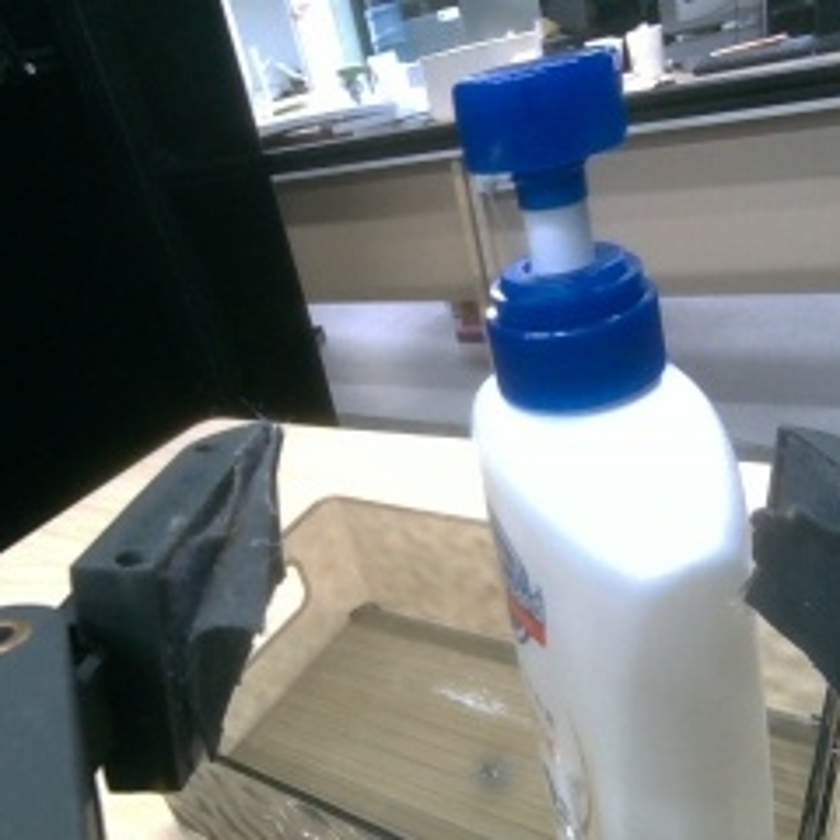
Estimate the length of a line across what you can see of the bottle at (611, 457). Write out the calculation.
Real size ≈ 5.0 cm
Endpoints: (485, 483), (725, 435)
Apparent size = √((725 - 485)² + (483 - 435)²) = 245 px
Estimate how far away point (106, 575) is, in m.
0.068
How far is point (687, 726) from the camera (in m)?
0.149
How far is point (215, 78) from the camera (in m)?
1.333
